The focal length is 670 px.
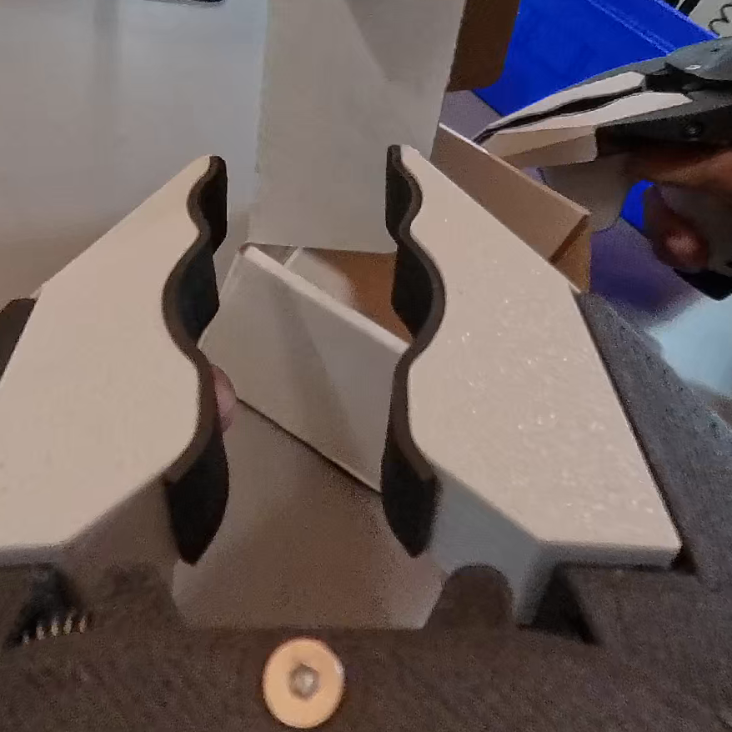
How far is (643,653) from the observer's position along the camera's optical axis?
6.4 centimetres

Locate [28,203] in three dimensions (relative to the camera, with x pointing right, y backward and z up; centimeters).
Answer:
(-12.2, -22.4, 5.9)

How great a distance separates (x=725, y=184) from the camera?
0.975ft

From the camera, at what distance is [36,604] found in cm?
6.3

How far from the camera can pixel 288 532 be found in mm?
199

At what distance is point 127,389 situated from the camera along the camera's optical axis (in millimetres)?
79

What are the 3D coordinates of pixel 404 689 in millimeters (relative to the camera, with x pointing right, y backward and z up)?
(2, -56, -23)

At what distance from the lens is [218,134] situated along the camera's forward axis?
0.305 meters

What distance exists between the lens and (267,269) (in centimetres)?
17.4

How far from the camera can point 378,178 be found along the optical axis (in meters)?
0.147

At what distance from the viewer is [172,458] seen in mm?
73
